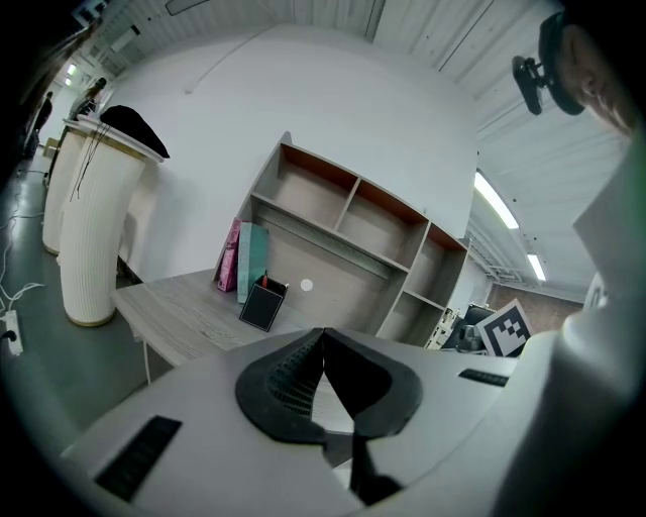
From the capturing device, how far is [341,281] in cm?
61.6

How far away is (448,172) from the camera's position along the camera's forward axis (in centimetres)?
62.2

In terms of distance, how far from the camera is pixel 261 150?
0.575 m

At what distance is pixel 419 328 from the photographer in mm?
591

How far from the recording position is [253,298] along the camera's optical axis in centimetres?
36.1

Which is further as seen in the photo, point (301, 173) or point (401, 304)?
point (401, 304)

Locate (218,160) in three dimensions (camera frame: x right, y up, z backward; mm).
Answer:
(-488, 456, -565)

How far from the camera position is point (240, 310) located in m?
0.402

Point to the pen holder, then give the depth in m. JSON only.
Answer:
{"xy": [262, 304], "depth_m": 0.365}

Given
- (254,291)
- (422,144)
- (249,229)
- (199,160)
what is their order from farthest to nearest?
(422,144) → (199,160) → (249,229) → (254,291)

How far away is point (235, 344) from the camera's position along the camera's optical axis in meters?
0.275

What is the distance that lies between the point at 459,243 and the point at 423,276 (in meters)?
0.215

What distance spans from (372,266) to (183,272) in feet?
2.892

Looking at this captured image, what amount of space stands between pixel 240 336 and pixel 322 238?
0.426 metres

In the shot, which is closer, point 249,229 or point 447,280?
point 249,229

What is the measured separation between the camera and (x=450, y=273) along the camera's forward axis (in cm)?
55.8

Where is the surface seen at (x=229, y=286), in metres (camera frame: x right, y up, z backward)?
(-0.306, -0.098, -0.454)

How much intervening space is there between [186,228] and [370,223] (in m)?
0.847
